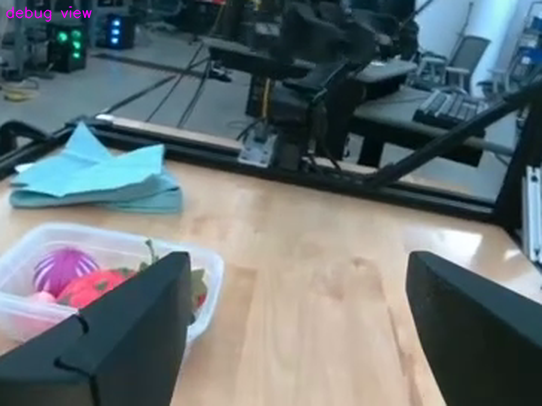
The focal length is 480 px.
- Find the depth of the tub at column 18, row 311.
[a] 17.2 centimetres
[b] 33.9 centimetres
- b
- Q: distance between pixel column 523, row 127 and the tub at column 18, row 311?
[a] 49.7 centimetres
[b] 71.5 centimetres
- b
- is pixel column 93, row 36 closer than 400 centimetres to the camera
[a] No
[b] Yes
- a
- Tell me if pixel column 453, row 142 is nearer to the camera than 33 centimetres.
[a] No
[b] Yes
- a
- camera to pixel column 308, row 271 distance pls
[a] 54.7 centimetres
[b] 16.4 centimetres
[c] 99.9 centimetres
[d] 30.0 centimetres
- a
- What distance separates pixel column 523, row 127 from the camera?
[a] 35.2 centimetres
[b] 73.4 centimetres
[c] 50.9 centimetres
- b
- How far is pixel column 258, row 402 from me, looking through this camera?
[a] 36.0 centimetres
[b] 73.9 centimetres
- a
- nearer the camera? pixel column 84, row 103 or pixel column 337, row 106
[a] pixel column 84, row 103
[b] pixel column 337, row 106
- b
